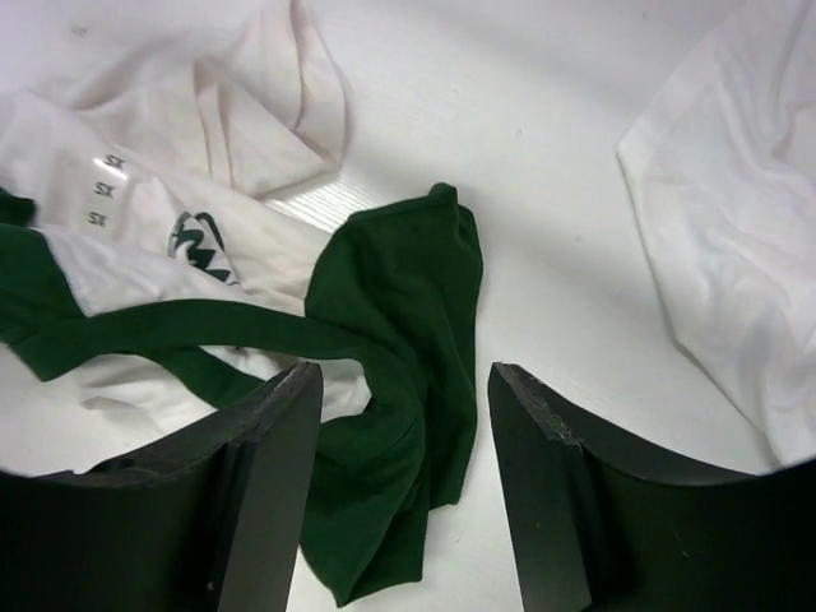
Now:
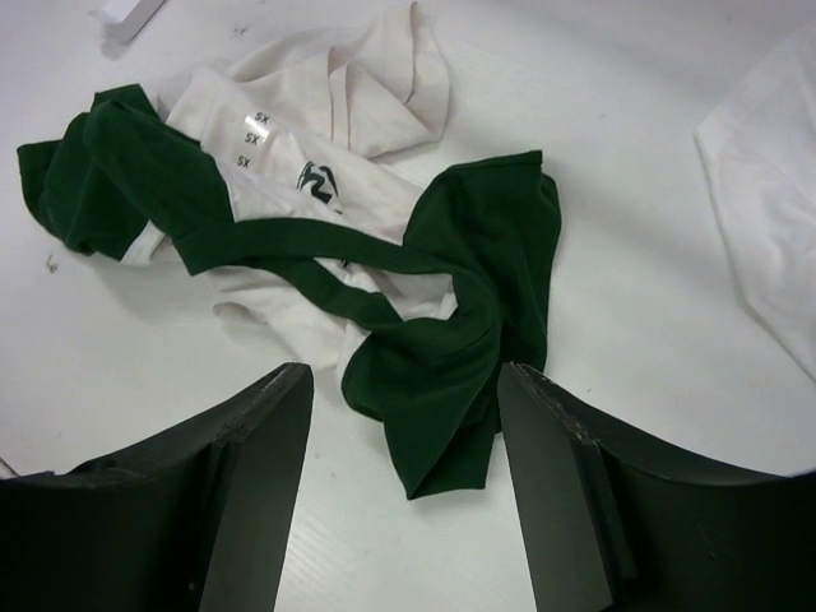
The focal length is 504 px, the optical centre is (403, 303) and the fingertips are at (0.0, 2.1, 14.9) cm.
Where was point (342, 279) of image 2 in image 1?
[236, 365]
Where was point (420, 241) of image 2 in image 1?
[324, 310]
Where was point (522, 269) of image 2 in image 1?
[443, 329]
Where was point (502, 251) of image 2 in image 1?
[420, 310]
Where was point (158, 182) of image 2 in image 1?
out of view
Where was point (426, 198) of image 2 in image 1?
[327, 257]
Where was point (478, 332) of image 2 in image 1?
[399, 430]
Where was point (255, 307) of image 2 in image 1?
[135, 403]
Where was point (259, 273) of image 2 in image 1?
[134, 359]
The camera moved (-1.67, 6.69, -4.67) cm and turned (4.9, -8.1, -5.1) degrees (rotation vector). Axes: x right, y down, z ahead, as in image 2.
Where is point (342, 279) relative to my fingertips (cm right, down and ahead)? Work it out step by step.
Match in image 1: (236, 365)
Lens distortion: small
Without the rotation = (236, 365) rotated by (-4.9, 8.1, 5.1) degrees = (304, 395)
Parallax in y = 395 − 279 = 116 px
Pixels from centre = 395 − 303 = 92 px
Depth = (focal length × move down − pixels from centre × move ahead) / parallax = (504 × 6.69 − 92 × (-4.67)) / 116 = (3371.76 − (-429.64)) / 116 = 3801.4 / 116 = 32.8 cm
Right of the camera = (x − centre x) × depth / focal length = (342 − 403) × 32.8 / 504 = -4.0 cm
Down from the camera = (y − centre y) × depth / focal length = (279 − 303) × 32.8 / 504 = -1.6 cm
Offset = (right, down, depth) − fingertips = (-4.0, -1.6, 32.8) − (0.0, 2.1, 14.9) = (-4.0, -3.7, 17.9) cm
Would the fingertips close on that exact spot? no
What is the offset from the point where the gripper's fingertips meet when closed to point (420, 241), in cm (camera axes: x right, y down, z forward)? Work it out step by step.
Match in image 1: (324, 310)
Lens distortion: small
Without the rotation = (324, 310) rotated by (-4.9, 8.1, 5.1) degrees = (393, 349)
Parallax in y = 349 − 241 = 108 px
Pixels from centre = 349 − 303 = 46 px
Depth = (focal length × move down − pixels from centre × move ahead) / parallax = (504 × 6.69 − 46 × (-4.67)) / 108 = (3371.76 − (-214.82)) / 108 = 3586.58 / 108 = 33.2 cm
Right of the camera = (x − centre x) × depth / focal length = (420 − 403) × 33.2 / 504 = 1.1 cm
Down from the camera = (y − centre y) × depth / focal length = (241 − 303) × 33.2 / 504 = -4.1 cm
Offset = (right, down, depth) − fingertips = (1.1, -4.1, 33.2) − (0.0, 2.1, 14.9) = (1.1, -6.2, 18.3) cm
Would the fingertips close on that exact spot? no
